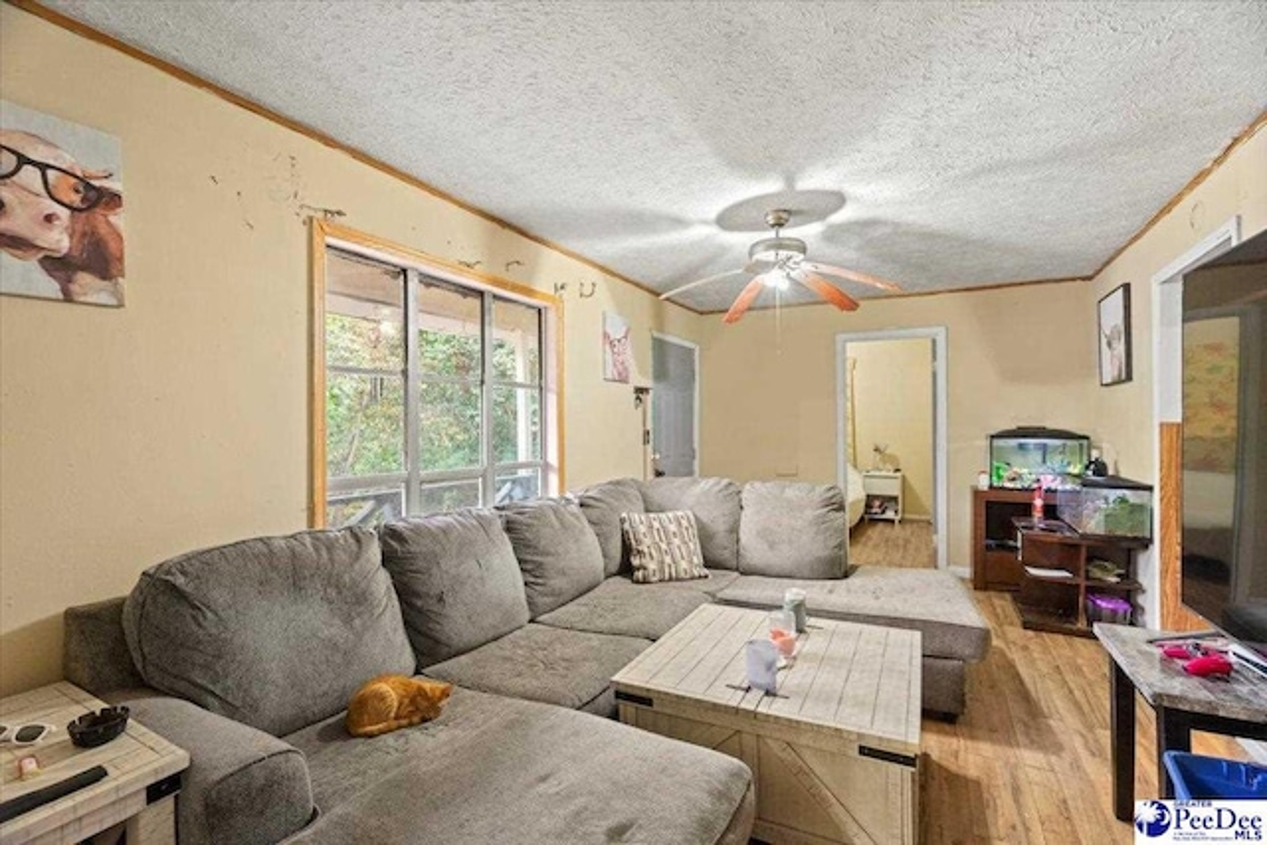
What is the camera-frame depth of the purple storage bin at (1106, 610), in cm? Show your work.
Opposite edges: (1086, 606), (1132, 611)
Physical size across the view ≈ 28.4 cm
Size in the image = sqrt((1132 - 1086)^2 + (611 - 606)^2) = 46 px
Focal length ≈ 580 px
Distance = focal length * physical size / size in the image = 580 * 28.4 / 46 = 358.1 cm
